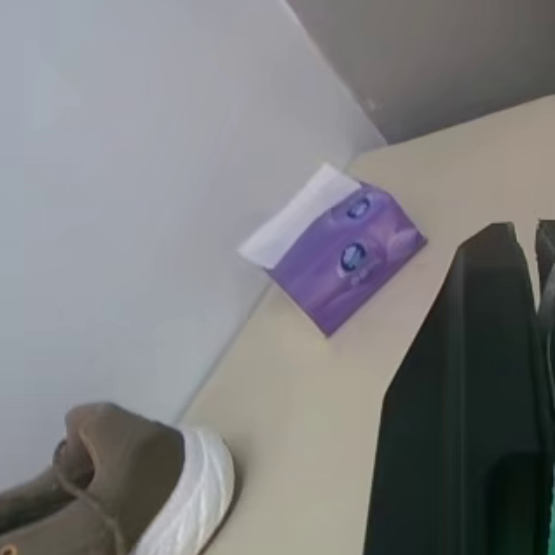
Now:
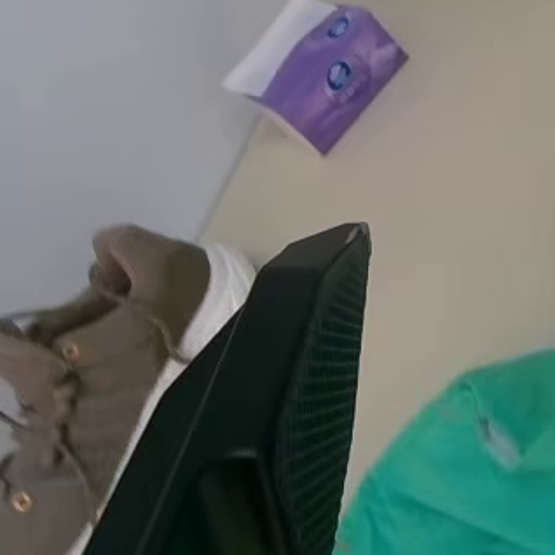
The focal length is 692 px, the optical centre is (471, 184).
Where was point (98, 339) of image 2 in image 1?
[42, 540]
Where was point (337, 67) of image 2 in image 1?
[352, 248]
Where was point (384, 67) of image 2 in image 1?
[401, 251]
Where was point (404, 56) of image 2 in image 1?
[422, 241]
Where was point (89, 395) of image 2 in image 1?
out of view
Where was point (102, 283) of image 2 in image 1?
[64, 468]
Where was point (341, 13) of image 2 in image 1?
[364, 193]
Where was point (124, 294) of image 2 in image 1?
[84, 485]
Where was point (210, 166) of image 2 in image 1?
[212, 330]
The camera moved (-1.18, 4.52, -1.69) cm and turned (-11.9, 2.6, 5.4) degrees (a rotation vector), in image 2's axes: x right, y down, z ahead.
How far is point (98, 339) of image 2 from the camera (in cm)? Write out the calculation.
Same point in image 1: (42, 540)
Lens distortion: too large to triangulate
Estimated depth ≈ 42.4 cm
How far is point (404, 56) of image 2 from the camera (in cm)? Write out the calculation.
Same point in image 1: (422, 241)
Lens distortion: small
With the camera's turn undone = (422, 241) rotated by (11.9, -2.6, -5.4) degrees = (389, 103)
Parallax in y = 103 − 56 = 47 px
Pixels from centre = 103 − 184 = -81 px
Depth = (focal length × move down − pixels from centre × move ahead) / parallax = (692 × 4.52 − (-81) × (-1.69)) / 47 = (3127.84 − 136.89) / 47 = 2990.95 / 47 = 63.6 cm
